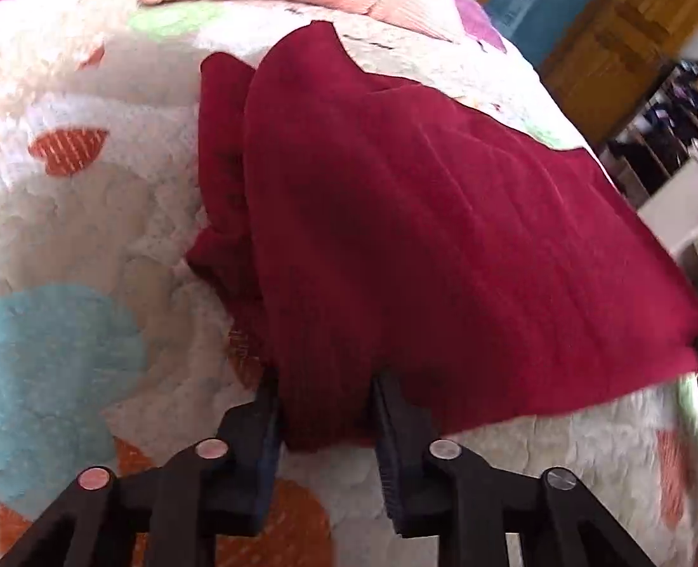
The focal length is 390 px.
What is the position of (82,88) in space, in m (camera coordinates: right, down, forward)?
(-0.163, -0.123, 0.179)

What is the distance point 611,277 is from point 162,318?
0.268 m

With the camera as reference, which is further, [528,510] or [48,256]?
[48,256]

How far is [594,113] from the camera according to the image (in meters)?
2.066

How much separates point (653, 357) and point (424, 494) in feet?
0.794

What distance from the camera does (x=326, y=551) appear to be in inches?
4.33

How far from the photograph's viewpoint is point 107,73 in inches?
7.63

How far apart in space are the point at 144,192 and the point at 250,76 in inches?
3.35

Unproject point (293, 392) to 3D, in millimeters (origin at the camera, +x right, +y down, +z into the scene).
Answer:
(-16, 31, 108)

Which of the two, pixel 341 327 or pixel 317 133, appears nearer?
pixel 341 327

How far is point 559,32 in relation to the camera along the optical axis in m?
2.359

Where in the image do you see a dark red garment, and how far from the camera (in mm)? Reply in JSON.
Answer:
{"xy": [412, 225], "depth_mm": 158}

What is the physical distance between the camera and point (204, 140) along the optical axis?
17.0 cm

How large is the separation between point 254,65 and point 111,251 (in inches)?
7.37

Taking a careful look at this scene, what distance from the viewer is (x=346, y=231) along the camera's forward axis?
149mm

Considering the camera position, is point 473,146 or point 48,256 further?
point 473,146

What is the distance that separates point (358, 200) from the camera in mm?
154

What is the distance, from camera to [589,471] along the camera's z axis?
0.578ft
